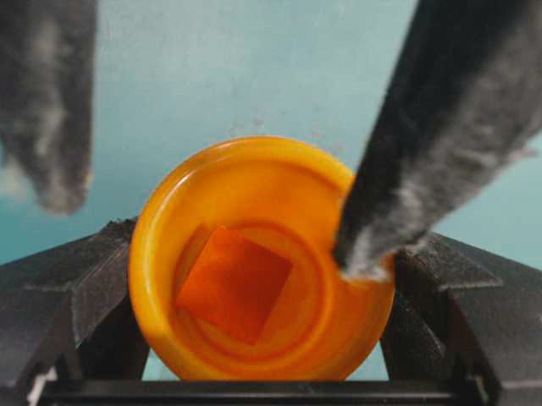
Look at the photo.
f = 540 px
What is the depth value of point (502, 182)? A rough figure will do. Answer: 23 cm.
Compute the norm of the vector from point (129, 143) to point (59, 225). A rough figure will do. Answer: 4 cm.
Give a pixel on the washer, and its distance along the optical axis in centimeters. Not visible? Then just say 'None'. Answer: None
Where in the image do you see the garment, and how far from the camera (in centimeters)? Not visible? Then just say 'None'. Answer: None
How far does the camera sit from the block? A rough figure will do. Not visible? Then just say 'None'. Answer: 12 cm.
